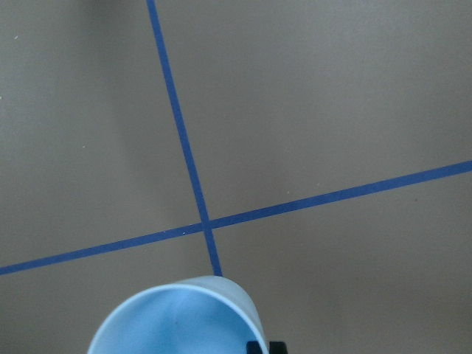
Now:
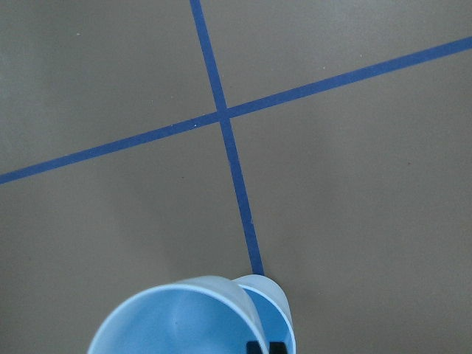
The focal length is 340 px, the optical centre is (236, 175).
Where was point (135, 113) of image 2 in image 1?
[134, 218]
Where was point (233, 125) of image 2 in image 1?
[215, 233]
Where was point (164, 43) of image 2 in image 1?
[157, 160]
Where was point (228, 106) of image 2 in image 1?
[210, 219]
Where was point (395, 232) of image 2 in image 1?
[343, 332]
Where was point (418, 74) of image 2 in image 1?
[364, 202]
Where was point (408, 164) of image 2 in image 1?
[355, 277]
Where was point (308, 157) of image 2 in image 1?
[275, 265]
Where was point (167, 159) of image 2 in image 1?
[161, 259]
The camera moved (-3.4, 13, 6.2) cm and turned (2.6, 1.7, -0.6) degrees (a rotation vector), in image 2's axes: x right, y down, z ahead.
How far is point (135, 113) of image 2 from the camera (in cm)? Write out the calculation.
In image 1: (134, 218)
Lens distortion: small
Corrected for the turn = (134, 218) rotated by (-2.6, -1.7, 0.6) degrees = (122, 233)
Shift in y = 233 - 113 = 120 px
Pixels from centre = 233 - 175 = 58 px
Depth = (focal length * move down - pixels from centre * move ahead) / shift = (340 * 13 - 58 * 6.2) / 120 = (4420 - 359.6) / 120 = 4060.4 / 120 = 33.8 cm
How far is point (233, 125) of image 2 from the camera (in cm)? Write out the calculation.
In image 1: (215, 233)
Lens distortion: small
Corrected for the turn = (215, 233) rotated by (-2.6, -1.7, 0.6) degrees = (204, 249)
Shift in y = 249 - 125 = 124 px
Pixels from centre = 249 - 175 = 74 px
Depth = (focal length * move down - pixels from centre * move ahead) / shift = (340 * 13 - 74 * 6.2) / 124 = (4420 - 458.8) / 124 = 3961.2 / 124 = 31.9 cm
